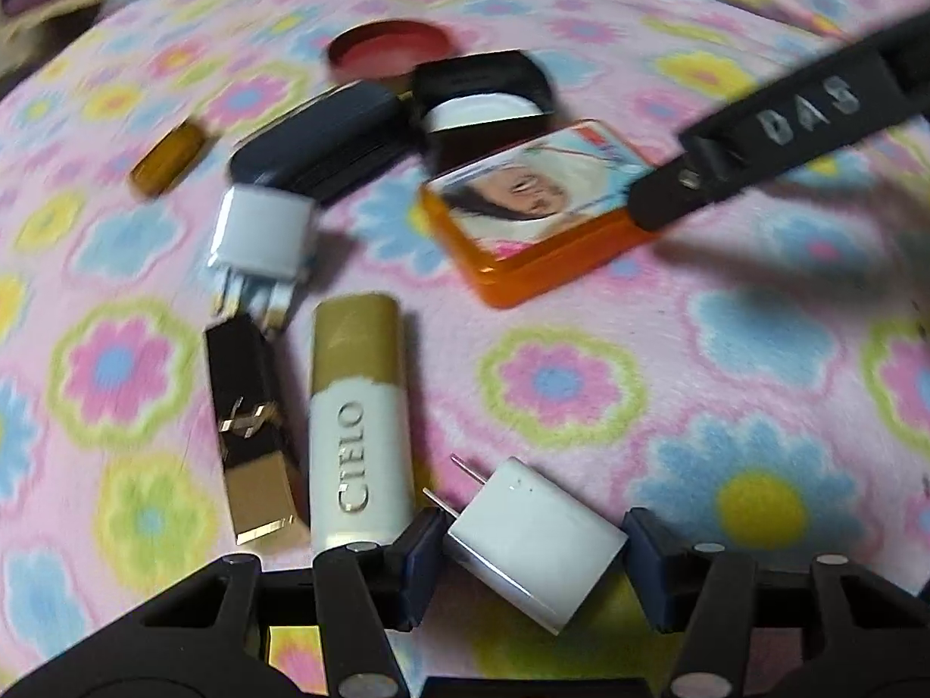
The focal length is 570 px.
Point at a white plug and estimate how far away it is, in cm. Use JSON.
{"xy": [530, 540], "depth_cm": 13.5}
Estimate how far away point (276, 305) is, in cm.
18.8
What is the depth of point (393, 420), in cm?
15.9
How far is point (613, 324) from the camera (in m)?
0.193
